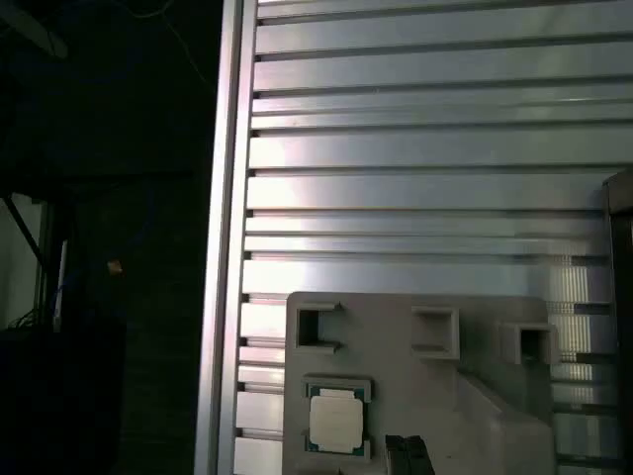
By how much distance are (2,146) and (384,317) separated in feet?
5.189

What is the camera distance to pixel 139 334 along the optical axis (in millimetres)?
1206

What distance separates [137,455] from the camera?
116.6 cm

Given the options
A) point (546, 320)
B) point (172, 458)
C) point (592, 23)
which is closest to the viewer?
point (546, 320)

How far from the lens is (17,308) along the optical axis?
1.109 meters

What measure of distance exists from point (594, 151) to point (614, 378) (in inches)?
7.44

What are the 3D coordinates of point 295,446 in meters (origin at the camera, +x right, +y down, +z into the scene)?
(-0.019, 0.174, 0.331)

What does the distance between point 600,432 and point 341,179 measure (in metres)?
0.298

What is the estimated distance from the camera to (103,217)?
1.258 m

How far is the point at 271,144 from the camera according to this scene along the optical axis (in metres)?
0.369

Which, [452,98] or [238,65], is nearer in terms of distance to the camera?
[452,98]

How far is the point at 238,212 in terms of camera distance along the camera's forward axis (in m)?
0.365

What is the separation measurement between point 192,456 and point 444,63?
1221 mm

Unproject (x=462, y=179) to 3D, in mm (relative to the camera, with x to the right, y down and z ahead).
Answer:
(127, -56, 345)

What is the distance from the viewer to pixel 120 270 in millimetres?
1234

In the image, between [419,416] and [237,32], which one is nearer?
[419,416]

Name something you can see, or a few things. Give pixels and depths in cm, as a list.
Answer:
- chip [335, 421]: 31.9 cm

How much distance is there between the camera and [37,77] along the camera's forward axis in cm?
136.9
